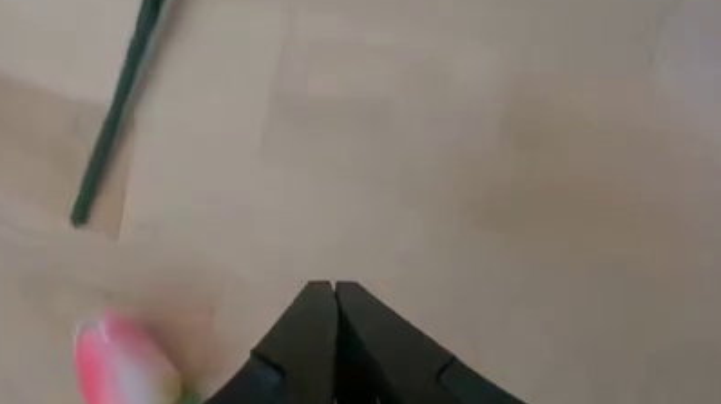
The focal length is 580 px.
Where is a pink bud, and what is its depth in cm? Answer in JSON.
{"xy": [122, 368], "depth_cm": 19.5}
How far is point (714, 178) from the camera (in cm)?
13.9
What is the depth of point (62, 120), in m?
0.23
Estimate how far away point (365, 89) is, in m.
0.17
